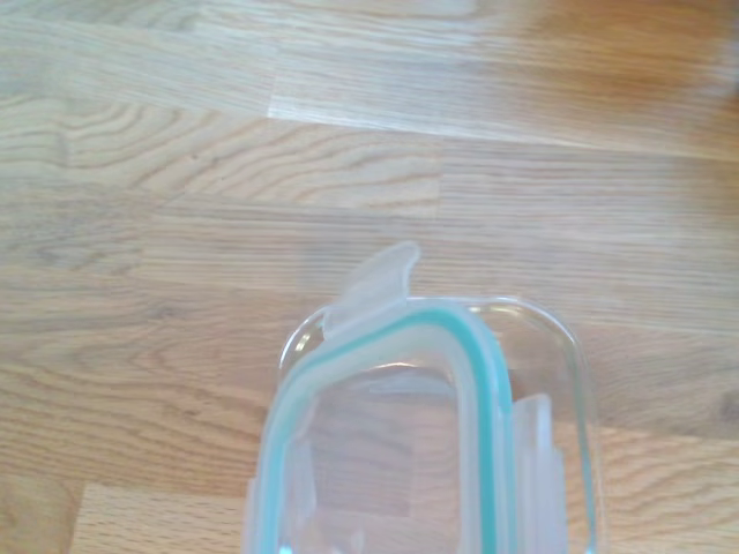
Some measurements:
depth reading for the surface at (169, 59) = 401 millimetres
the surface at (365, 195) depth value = 373 millimetres
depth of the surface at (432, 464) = 326 millimetres
